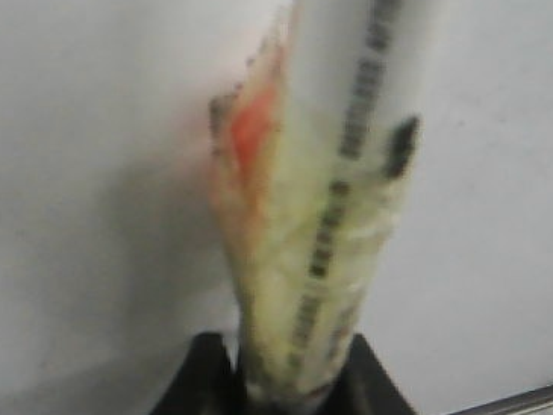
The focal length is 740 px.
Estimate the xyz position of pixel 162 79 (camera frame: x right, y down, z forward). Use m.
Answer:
(-0.014, -0.015, 0.088)

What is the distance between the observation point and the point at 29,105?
0.083 metres

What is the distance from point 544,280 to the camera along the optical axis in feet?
0.546

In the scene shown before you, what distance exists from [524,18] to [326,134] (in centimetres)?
5.4

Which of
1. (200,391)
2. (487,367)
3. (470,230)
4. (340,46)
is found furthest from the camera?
(487,367)

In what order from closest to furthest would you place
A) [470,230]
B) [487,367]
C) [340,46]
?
1. [340,46]
2. [470,230]
3. [487,367]

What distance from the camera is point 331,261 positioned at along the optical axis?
0.084 metres

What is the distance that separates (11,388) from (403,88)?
0.074m

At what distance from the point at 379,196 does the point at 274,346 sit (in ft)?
0.088

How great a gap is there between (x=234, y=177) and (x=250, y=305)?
0.017m

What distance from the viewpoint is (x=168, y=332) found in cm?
11.8

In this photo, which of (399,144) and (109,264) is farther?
(109,264)

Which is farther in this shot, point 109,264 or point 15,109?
point 109,264

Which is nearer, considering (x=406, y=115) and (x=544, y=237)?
(x=406, y=115)

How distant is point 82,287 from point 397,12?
0.061 metres

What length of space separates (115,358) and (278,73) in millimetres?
60

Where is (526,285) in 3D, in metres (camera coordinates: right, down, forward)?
(0.054, 0.017, 0.164)

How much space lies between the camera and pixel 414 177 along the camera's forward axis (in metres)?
0.122

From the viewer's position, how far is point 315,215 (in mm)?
80

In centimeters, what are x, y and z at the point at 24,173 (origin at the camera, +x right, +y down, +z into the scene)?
(-2.9, -0.4, 8.8)

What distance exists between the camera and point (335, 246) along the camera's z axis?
8.2cm

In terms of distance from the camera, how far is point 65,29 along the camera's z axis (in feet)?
0.259

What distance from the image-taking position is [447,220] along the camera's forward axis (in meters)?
0.134
